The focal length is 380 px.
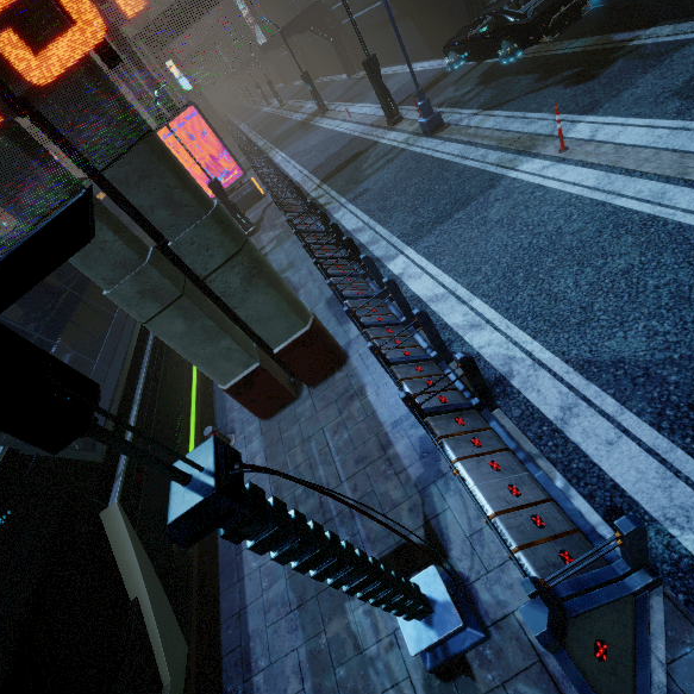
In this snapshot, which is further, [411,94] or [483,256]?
[411,94]

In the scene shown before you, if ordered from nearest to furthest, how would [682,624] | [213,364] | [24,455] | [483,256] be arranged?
[682,624] → [24,455] → [213,364] → [483,256]

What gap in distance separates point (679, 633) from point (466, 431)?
2.48 metres

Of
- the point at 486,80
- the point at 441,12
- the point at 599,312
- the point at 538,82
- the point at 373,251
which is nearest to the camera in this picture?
the point at 599,312

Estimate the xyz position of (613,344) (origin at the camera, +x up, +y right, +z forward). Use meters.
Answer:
(0.03, 3.54, 4.96)

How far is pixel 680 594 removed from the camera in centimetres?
317

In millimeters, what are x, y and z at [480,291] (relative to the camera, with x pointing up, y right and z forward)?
(1018, 2456, 6972)

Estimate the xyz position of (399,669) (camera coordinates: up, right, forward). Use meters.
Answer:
(-3.40, 0.55, 3.88)

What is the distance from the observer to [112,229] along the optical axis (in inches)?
212

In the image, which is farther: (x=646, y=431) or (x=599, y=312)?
(x=599, y=312)

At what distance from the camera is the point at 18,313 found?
40.7 m

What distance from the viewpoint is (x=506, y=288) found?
6.66m

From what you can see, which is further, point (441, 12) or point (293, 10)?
point (293, 10)

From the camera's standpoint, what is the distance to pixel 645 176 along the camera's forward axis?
6.68m

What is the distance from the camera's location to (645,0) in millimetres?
9919

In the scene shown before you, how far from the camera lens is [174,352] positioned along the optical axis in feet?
31.9

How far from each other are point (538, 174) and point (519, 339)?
4761 millimetres

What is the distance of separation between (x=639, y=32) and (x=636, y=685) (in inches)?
562

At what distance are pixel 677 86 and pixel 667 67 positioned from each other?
43.3 inches

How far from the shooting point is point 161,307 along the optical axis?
5.97 metres

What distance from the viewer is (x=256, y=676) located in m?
4.61

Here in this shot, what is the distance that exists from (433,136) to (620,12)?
561 centimetres

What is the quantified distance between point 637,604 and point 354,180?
46.8 ft
